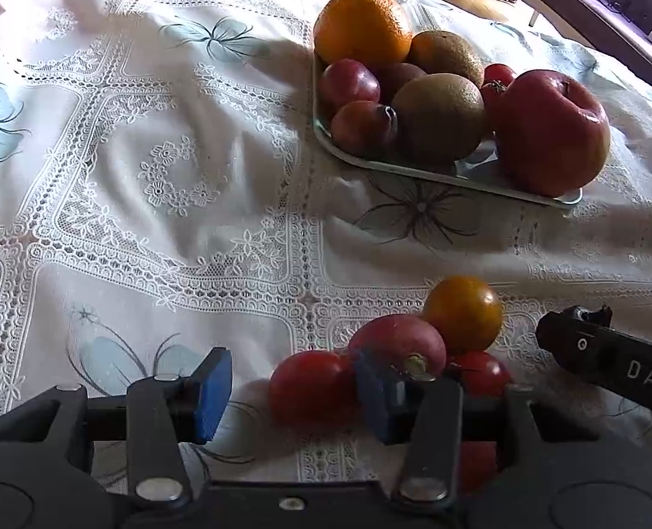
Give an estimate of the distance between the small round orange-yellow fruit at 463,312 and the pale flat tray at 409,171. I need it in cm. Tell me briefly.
I'd say 8.6 cm.
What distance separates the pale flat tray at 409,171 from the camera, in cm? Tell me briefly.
Its depth is about 23.9 cm.
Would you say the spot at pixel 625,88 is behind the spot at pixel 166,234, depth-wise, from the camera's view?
yes
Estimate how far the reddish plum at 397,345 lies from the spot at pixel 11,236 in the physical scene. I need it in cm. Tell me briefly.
Roughly 17.1 cm in a straight line.
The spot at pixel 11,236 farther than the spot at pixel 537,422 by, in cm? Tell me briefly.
7.5 cm farther.
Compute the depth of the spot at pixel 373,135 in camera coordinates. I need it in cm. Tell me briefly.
The camera is 22.5 cm from the spot at pixel 373,135.
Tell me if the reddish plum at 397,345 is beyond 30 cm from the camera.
no
